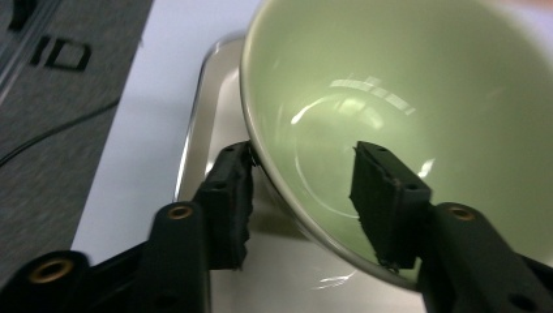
The range from the camera to the small metal tray at <209, 97> is 0.14 m.
The camera is separated from the pale green bowl at <404, 97> by 0.15 m.
Between the surface at <41, 241> and the surface at <309, 84>, the one that lies farther from the camera is the surface at <41, 241>.
In terms of distance to the camera, between the surface at <457, 191> and the surface at <436, 114> the larger belongs to the surface at <436, 114>.
The depth at the surface at <329, 99> is 0.14 m.
